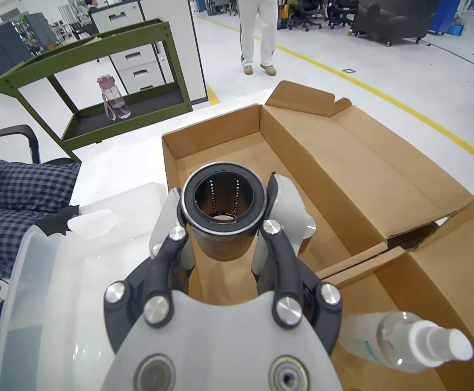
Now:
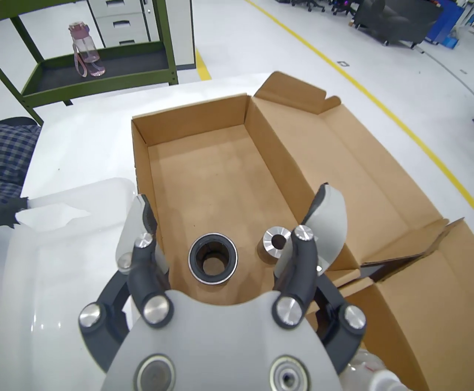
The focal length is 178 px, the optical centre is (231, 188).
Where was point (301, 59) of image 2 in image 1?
[306, 74]
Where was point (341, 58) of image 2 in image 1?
[346, 66]
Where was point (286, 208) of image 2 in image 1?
[305, 202]
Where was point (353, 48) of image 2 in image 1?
[356, 55]
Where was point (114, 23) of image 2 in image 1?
[134, 74]
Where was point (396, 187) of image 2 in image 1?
[419, 169]
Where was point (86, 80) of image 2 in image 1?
[115, 122]
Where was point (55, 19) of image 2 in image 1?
[84, 77]
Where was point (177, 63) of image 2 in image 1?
[191, 98]
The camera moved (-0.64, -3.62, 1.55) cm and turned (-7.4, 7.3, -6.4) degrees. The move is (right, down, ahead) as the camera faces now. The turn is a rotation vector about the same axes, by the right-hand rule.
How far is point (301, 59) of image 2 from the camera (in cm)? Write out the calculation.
Match in image 1: (306, 74)
Lens distortion: too large to triangulate
Estimated depth ≈ 186.6 cm
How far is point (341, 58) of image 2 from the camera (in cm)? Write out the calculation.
Match in image 1: (346, 66)
Lens distortion: too large to triangulate
Estimated depth ≈ 196.8 cm
